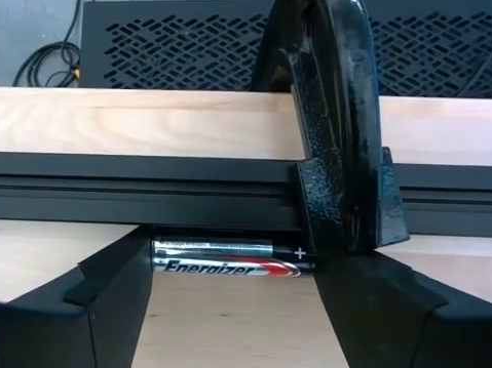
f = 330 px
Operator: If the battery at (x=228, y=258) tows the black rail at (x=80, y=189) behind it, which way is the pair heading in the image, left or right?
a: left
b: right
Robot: b
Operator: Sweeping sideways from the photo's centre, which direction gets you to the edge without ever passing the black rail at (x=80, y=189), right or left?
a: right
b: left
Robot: a
